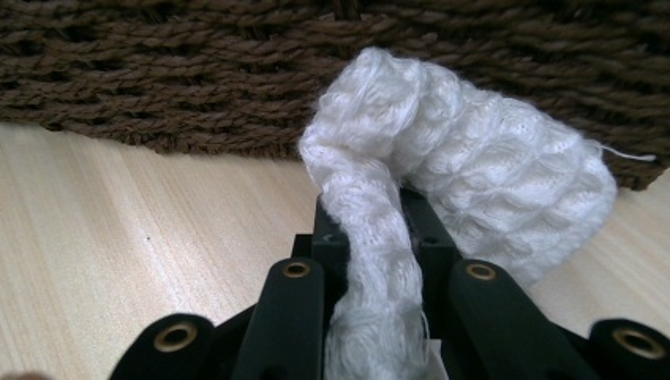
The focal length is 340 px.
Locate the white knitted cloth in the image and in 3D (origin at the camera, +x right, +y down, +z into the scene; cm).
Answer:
(476, 159), at (3.2, -0.7, 7.9)

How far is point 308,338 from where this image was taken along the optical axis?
0.173 feet

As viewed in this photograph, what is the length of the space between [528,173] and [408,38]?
4.0cm

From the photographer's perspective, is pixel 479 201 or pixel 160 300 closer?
pixel 479 201

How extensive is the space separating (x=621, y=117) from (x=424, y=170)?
62 mm

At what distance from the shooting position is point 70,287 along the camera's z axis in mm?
126

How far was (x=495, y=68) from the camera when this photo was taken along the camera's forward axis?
76 mm

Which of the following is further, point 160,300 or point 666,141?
point 160,300

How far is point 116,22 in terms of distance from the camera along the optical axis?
0.301 ft

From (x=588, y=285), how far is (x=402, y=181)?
0.270 feet

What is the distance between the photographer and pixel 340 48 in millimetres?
82

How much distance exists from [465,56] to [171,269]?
119 millimetres

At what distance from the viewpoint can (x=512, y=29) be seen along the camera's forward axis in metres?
0.08

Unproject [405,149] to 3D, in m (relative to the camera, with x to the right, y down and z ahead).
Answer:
(0.016, -0.009, 0.079)

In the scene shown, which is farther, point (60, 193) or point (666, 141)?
point (60, 193)

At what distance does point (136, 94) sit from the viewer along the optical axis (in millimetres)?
117

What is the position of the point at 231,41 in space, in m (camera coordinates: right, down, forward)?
(-0.028, -0.040, 0.092)

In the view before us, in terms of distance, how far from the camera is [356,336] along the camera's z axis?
0.208ft
